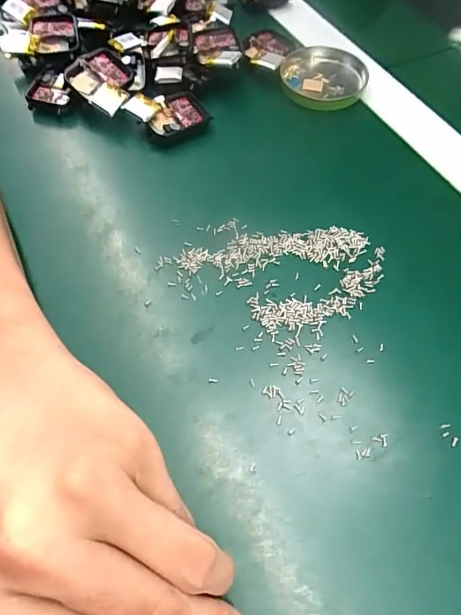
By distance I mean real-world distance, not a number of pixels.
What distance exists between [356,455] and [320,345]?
0.058m

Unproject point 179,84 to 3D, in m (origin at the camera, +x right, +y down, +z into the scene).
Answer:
(-0.036, -0.158, 0.305)

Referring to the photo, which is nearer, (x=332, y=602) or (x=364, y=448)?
(x=332, y=602)

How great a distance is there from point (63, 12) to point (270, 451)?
1.195 feet

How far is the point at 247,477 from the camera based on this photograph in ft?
0.649

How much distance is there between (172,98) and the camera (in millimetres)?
303

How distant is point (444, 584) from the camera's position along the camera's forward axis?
18.3 centimetres

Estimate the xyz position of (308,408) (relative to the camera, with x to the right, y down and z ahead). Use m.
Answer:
(0.039, 0.050, 0.213)

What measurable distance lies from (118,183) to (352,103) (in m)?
0.189

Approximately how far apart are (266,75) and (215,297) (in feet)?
0.635

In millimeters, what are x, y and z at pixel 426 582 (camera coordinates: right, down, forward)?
(84, 117, 184)

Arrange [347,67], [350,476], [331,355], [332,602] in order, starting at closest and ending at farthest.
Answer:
[332,602] → [350,476] → [331,355] → [347,67]

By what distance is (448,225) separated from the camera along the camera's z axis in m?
0.276

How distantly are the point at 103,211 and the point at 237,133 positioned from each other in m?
0.129

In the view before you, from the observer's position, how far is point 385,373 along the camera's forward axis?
0.728ft

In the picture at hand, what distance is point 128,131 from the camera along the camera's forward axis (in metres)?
0.301

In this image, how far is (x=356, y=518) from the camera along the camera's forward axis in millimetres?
192

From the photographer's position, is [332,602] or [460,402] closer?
[332,602]

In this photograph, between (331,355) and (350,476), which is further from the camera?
(331,355)

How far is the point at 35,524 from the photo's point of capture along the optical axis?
11.1 cm

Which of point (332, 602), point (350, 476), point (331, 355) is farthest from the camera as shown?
point (331, 355)

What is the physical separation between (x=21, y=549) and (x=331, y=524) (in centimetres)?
13.3

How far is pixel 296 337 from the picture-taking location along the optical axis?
231 millimetres
